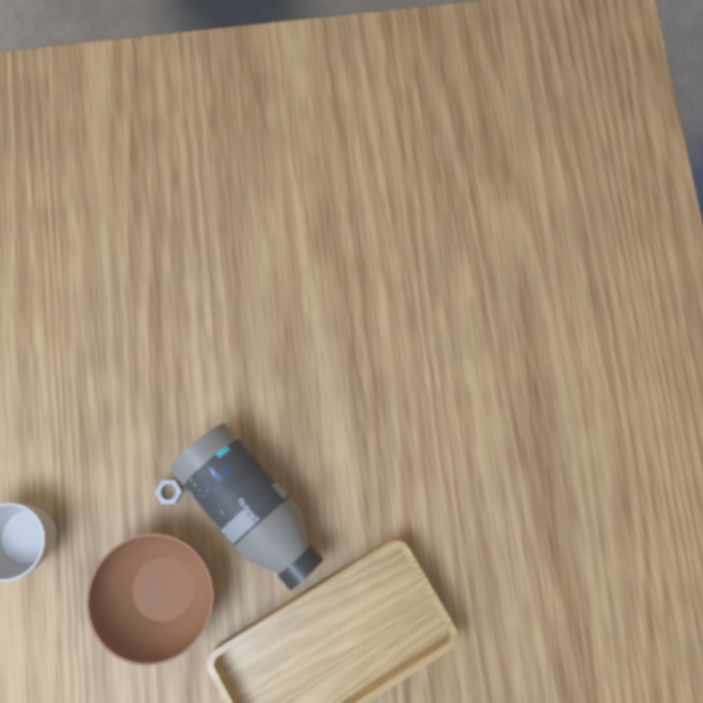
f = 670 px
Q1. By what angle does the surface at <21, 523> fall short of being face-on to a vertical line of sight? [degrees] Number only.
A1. 0

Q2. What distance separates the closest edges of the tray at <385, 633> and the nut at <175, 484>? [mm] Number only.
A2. 98

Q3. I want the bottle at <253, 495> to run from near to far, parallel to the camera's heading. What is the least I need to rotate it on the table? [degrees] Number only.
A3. 41

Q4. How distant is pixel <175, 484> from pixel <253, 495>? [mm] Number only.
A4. 71

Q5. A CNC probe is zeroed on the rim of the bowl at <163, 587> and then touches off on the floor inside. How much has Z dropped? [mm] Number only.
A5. 31

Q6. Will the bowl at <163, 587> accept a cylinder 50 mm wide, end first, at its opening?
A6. Yep.

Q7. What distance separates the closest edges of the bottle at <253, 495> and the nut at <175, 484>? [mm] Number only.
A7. 10

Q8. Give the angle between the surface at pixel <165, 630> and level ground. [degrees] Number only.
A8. 43

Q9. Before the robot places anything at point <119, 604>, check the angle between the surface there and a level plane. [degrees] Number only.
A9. 46

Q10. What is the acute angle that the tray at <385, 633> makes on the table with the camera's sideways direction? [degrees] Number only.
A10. 31

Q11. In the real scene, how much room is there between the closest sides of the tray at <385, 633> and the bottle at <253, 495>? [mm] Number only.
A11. 8

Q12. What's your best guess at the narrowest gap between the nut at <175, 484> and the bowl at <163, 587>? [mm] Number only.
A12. 24

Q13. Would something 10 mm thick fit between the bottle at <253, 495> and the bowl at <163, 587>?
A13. Yep.

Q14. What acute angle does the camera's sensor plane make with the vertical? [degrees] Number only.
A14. 81

